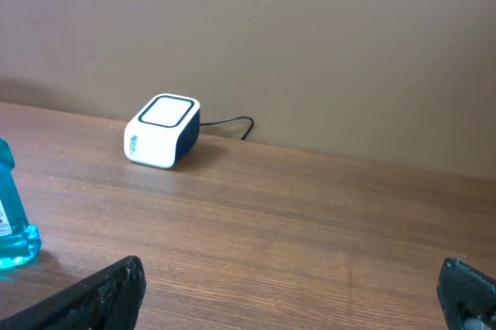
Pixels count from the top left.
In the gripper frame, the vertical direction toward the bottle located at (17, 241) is down.
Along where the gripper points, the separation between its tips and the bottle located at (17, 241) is 6.1 inches.
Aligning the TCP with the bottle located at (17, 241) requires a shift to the left.
